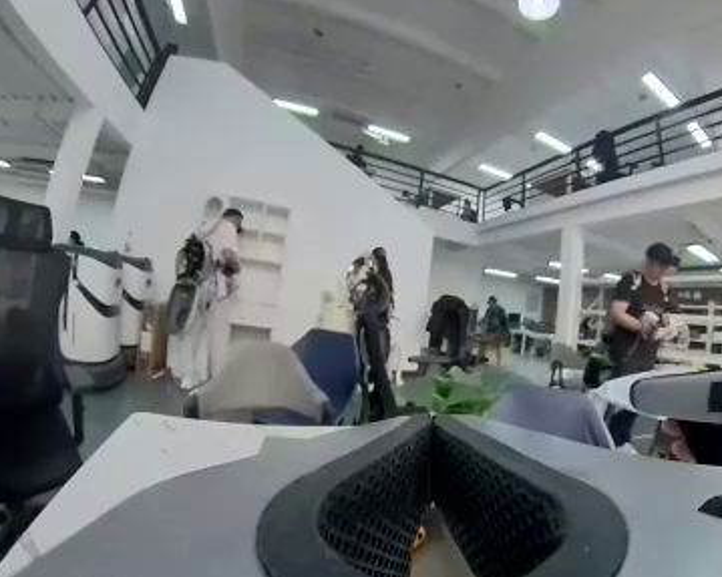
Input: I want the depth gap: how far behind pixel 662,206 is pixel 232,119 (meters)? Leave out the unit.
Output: 1.00
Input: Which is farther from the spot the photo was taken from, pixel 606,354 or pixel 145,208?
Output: pixel 145,208
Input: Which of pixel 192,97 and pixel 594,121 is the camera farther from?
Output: pixel 594,121
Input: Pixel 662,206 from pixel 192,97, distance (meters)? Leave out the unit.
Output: 5.62
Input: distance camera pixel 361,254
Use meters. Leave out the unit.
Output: 3.61
